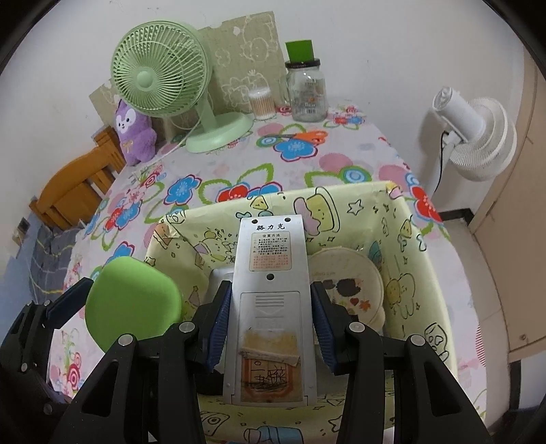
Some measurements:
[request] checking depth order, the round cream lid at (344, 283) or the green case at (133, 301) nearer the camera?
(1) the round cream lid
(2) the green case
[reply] 2
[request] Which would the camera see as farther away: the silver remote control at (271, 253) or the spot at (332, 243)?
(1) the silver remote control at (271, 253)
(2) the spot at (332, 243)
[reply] 2
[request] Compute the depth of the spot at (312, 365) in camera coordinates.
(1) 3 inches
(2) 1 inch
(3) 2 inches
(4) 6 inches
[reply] 1
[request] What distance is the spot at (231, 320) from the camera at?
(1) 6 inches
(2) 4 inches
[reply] 2
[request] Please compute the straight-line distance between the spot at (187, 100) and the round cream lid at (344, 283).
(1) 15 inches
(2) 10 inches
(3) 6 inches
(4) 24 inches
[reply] 1
